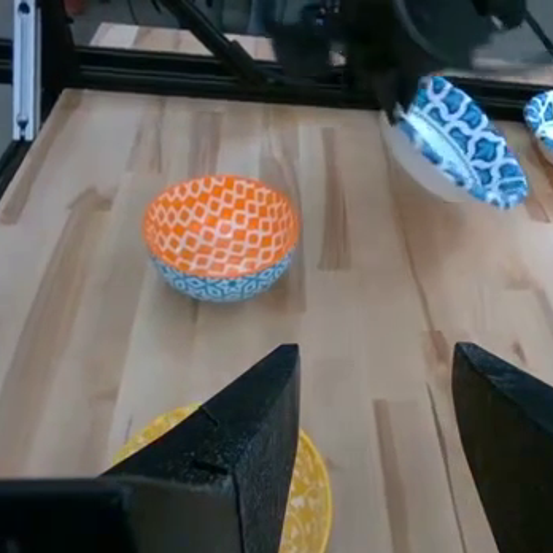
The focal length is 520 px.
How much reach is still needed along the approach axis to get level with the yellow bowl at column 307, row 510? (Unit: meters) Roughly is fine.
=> 0.13 m
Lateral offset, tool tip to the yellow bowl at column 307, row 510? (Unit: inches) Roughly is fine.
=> 1 in left
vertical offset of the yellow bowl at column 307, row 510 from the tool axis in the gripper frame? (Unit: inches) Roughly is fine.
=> 7 in down
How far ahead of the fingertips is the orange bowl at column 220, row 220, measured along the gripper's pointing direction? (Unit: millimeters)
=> 357 mm
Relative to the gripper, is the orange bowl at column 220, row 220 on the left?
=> yes
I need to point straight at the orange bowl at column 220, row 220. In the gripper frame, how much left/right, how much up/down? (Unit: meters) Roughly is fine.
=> 0.12 m left, 0.05 m down
